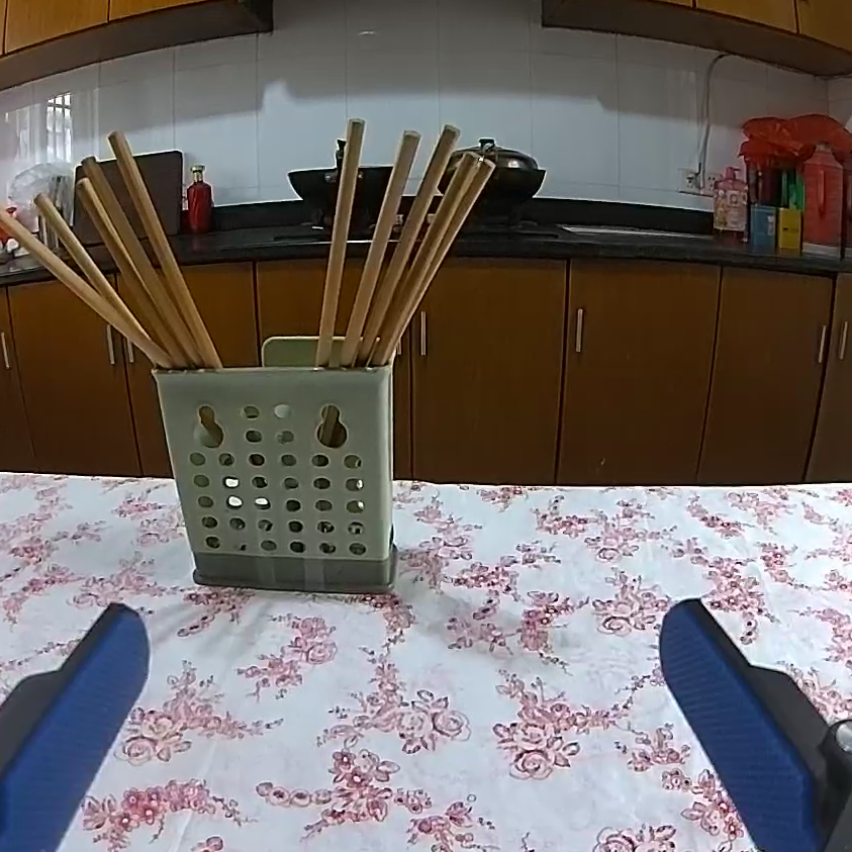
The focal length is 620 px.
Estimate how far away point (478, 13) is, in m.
1.64
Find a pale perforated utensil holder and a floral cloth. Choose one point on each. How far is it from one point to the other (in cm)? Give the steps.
Pale perforated utensil holder: at (282, 483), depth ≈ 34.1 cm
Floral cloth: at (428, 834), depth ≈ 20.8 cm
Offset in the image plane ≈ 15.1 cm
Depth offset = 34.1 − 20.8 = 13.3 cm
Distance = √(offset in the image plane² + depth offset²) = √(15.1² + 13.3²) = 20.1 cm
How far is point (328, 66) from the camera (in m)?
1.72
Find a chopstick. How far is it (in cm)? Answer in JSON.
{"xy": [388, 218], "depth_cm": 25.7}
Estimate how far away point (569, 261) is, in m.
1.39
